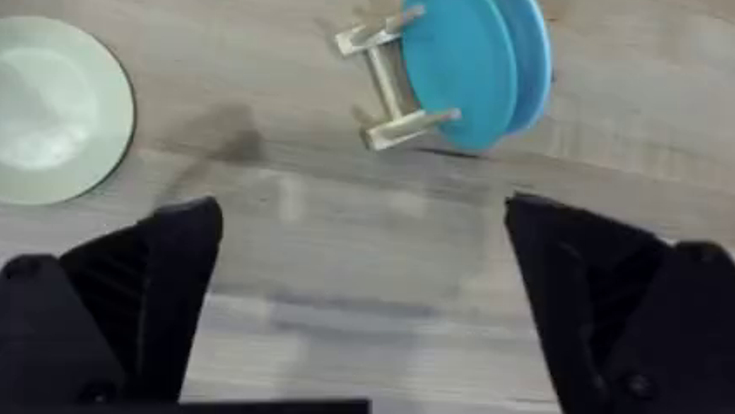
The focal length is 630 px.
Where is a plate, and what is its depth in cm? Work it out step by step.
Location: (35, 108)
Endpoints: (4, 203), (64, 23)
Span in the image = √((64 − 4)² + (203 − 23)²) = 190 px
Real span ≈ 11.5 cm
Depth = focal length × real span / span in the image = 630 × 11.5 / 190 = 38.1 cm
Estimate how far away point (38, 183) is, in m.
0.380
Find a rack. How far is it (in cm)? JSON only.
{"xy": [387, 84], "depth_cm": 43.1}
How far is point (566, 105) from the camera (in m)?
0.475
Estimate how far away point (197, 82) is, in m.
0.409
